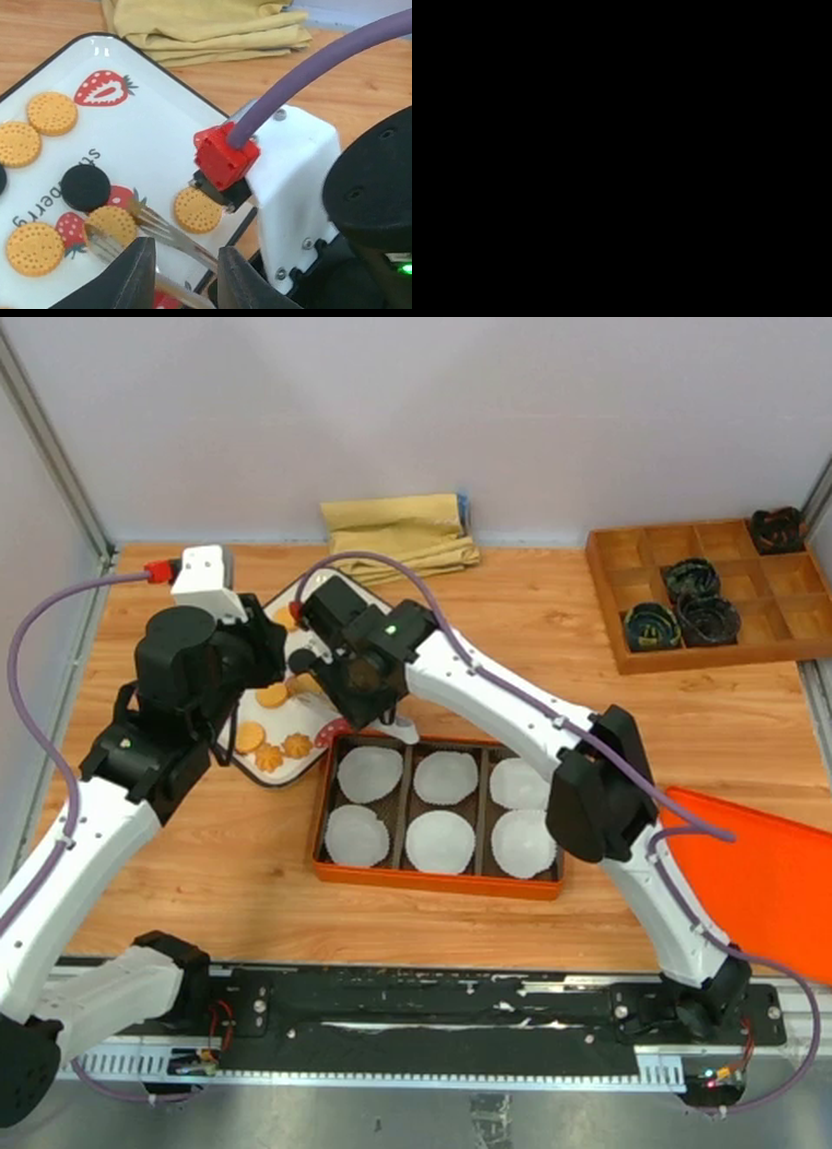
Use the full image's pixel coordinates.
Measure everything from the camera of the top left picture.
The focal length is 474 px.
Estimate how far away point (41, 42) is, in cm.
51.3
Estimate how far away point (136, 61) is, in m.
0.517
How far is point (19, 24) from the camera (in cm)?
51.6
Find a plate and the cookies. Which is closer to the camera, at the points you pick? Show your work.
Plate: at (185, 108), depth: about 51.4 cm
Cookies: at (34, 247), depth: about 40.6 cm
Comparison: 40.6 < 51.4
Closer to the camera: cookies
